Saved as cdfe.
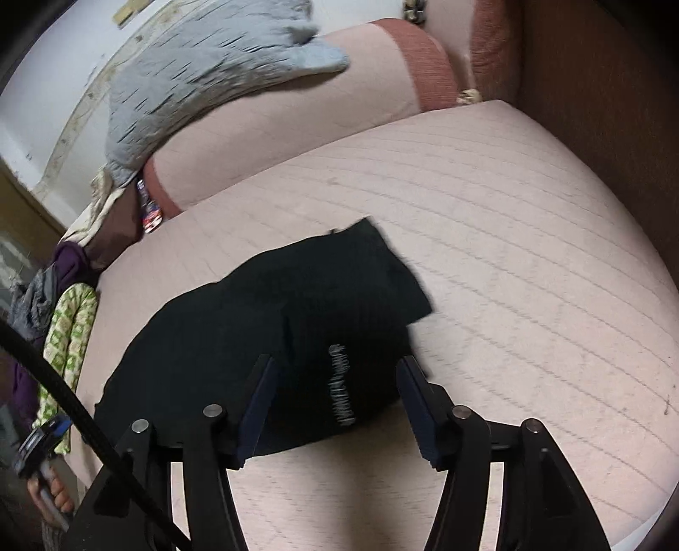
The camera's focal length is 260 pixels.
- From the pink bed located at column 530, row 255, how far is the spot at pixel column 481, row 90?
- Approximately 42.7 centimeters
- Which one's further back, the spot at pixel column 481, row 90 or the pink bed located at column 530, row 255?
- The spot at pixel column 481, row 90
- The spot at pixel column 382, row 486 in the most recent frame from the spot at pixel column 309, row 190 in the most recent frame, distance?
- Approximately 37.0 centimeters
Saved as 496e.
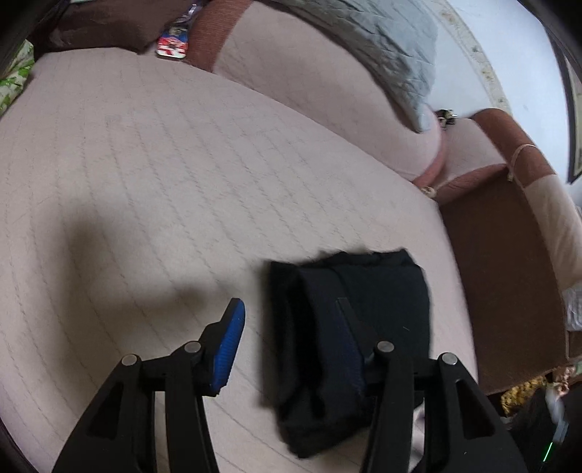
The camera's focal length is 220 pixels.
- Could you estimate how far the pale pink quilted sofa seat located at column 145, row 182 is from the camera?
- Approximately 16.4 centimeters
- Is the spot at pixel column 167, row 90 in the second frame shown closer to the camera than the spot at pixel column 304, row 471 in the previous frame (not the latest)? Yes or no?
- No
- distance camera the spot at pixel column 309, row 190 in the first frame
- Approximately 36.4 centimeters
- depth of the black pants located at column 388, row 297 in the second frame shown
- Approximately 19.5 centimeters
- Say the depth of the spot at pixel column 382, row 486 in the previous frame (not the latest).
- Approximately 14.7 centimeters
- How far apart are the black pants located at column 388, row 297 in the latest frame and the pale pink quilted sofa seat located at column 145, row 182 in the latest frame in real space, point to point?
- Approximately 24.9 centimeters
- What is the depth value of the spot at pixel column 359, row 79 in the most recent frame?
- Approximately 35.9 centimeters
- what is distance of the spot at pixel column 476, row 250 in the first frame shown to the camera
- Approximately 21.9 centimeters
